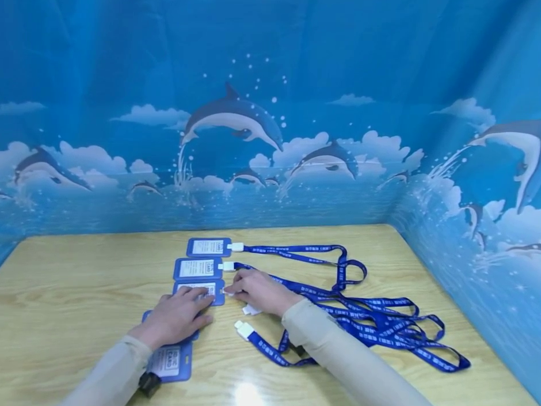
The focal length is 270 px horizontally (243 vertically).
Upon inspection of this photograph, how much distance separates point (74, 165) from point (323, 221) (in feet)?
2.027

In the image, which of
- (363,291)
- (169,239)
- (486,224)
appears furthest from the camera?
(169,239)

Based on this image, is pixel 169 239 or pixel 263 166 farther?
pixel 169 239

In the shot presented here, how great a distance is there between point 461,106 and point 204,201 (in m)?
0.568

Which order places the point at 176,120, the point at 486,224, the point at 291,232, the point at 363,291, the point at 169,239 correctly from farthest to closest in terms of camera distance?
1. the point at 291,232
2. the point at 169,239
3. the point at 363,291
4. the point at 486,224
5. the point at 176,120

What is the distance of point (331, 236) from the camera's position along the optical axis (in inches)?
29.85

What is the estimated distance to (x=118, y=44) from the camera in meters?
0.379

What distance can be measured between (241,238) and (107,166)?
36.7 cm

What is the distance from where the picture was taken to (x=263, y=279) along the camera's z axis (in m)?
0.509

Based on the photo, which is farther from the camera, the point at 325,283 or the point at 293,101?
the point at 325,283

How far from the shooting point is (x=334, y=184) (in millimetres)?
672

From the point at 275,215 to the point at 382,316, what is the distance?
0.336 m

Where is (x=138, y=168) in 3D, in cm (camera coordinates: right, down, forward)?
(-26.9, -7.8, 53.3)

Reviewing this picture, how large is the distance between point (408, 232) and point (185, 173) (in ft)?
1.983

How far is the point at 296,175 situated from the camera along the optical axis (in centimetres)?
62.4

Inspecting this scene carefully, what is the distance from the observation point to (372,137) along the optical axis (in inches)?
22.92

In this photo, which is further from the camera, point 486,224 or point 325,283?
point 325,283

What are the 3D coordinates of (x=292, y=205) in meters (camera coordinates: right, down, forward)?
(0.055, 0.007, 0.704)

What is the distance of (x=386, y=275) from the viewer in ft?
2.185

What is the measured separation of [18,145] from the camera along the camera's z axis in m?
0.465

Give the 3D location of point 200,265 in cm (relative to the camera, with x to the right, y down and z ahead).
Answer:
(-16.5, 16.5, 63.1)

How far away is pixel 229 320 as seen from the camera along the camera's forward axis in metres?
0.528

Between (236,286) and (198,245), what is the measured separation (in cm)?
19.6
